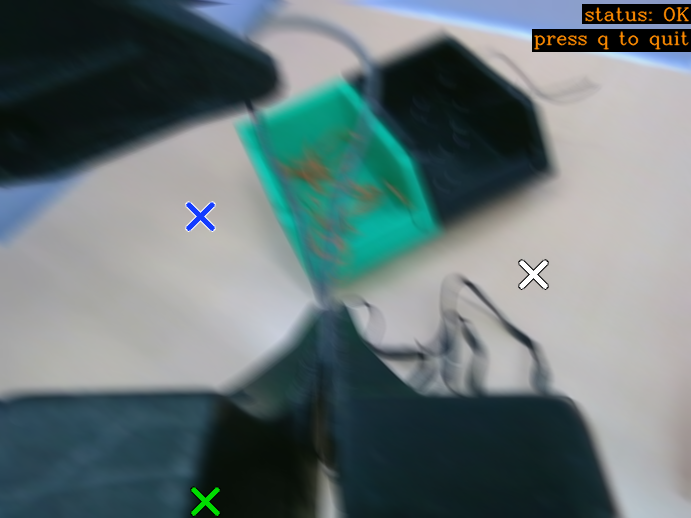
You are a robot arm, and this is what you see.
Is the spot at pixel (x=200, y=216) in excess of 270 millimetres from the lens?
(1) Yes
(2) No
1
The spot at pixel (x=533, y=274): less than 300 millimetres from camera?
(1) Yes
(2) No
2
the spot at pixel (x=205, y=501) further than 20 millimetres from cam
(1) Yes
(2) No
1
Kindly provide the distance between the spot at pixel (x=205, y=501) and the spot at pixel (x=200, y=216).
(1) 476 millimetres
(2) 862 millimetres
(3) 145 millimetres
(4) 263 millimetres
1
